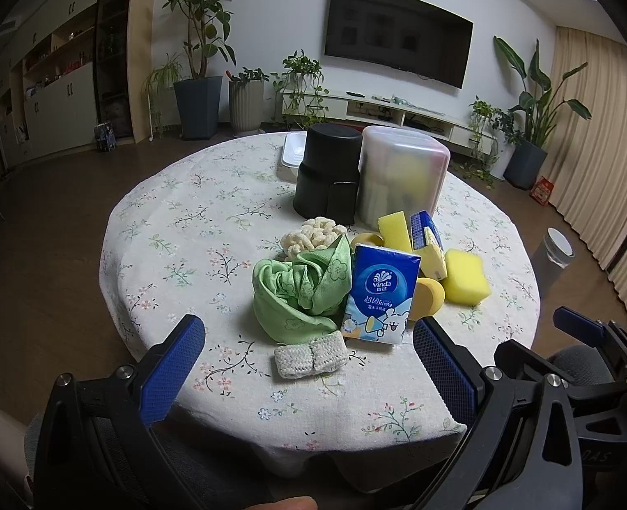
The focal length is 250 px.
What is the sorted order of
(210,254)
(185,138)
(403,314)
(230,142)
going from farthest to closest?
(185,138), (230,142), (210,254), (403,314)

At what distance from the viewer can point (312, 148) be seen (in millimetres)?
277

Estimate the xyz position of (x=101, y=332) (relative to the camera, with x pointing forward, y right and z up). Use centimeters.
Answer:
(60.6, -71.4, -27.1)

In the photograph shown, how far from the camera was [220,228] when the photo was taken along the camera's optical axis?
0.292 meters

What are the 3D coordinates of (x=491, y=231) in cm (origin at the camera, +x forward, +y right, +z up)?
(36.8, 31.5, 3.9)

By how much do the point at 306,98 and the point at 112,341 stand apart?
6.198ft

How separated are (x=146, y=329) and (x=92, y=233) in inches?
48.31

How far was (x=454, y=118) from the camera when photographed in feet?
6.218

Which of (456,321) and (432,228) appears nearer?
(456,321)

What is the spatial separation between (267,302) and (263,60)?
221.6cm

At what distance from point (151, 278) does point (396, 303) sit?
0.759 feet

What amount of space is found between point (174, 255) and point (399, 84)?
2373 mm

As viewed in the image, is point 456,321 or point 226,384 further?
point 456,321

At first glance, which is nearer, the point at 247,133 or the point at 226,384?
the point at 226,384

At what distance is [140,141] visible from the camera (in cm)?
181.9

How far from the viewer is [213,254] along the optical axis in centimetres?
26.1

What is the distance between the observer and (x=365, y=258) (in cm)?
18.9

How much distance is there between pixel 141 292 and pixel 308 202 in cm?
22.1

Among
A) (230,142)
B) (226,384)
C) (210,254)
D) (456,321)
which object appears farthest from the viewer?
(230,142)

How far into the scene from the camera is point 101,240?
893 millimetres

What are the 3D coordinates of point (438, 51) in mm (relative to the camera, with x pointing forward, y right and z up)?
(1504, 1137, 1801)

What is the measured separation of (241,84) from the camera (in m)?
1.499

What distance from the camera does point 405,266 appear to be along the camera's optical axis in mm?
186
